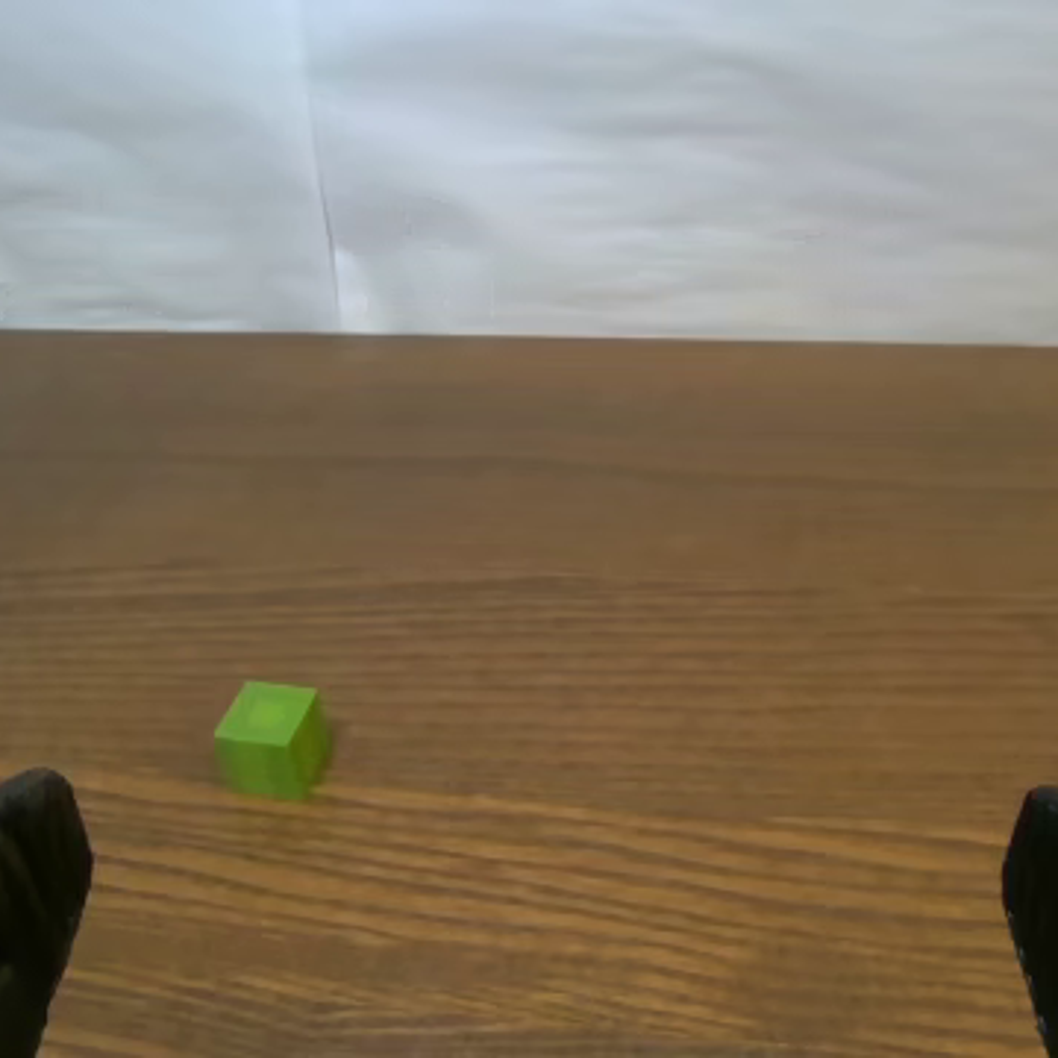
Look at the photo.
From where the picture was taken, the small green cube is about 0.315 m away.
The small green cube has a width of 0.036 m.
